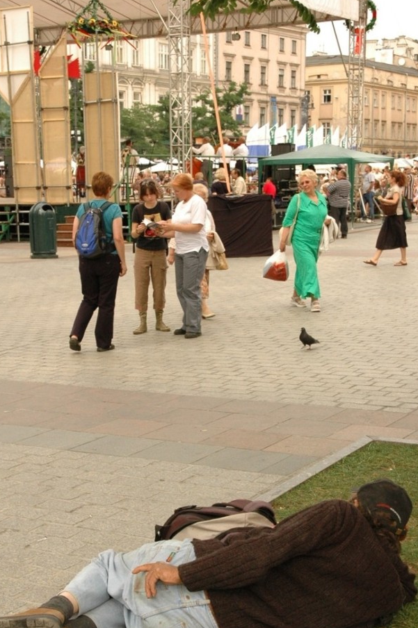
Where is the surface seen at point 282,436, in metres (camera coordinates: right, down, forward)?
(0.50, 0.82, 6.60)

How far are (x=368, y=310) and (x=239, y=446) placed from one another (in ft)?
22.0

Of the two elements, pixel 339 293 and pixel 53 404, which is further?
pixel 339 293

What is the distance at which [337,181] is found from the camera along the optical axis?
2740 cm

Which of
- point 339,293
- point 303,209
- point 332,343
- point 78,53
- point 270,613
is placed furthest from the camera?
point 78,53

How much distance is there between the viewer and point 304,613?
3271 millimetres

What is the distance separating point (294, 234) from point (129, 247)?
1141 cm

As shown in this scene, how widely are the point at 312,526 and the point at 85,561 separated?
5.00ft

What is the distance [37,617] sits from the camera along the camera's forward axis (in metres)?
3.17

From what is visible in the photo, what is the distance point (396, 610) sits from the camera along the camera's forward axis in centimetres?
350

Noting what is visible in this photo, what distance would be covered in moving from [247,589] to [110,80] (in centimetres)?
2178

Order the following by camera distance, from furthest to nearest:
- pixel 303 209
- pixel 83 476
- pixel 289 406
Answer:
1. pixel 303 209
2. pixel 289 406
3. pixel 83 476

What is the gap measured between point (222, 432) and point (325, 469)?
1358 mm

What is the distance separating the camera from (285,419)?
708 cm

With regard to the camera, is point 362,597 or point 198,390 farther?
point 198,390

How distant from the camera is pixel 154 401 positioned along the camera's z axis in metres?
7.75

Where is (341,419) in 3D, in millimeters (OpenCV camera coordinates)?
(948, 757, 7018)

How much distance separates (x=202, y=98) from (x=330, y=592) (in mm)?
59581

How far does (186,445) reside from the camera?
640 cm

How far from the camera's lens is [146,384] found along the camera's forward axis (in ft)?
27.7

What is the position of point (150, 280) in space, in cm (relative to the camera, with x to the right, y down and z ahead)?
(-67, -39, 1140)

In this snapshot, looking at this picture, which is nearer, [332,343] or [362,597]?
[362,597]

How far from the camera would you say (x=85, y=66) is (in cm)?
2412
